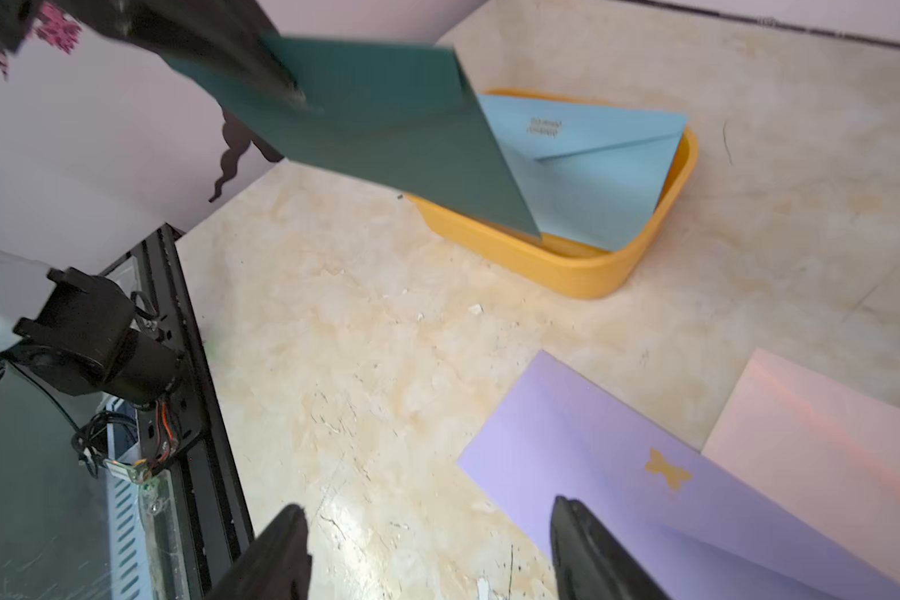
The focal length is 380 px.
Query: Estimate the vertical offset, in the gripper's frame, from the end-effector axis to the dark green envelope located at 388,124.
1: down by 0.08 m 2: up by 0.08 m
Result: 2
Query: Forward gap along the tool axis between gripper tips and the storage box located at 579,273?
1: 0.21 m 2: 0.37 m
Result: 1
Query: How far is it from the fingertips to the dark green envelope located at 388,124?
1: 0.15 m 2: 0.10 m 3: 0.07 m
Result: 1
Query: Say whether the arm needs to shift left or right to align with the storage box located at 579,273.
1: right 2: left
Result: 1
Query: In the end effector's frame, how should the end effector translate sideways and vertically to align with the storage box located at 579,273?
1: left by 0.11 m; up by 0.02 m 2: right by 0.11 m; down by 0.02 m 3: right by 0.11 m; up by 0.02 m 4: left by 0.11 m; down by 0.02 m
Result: 2
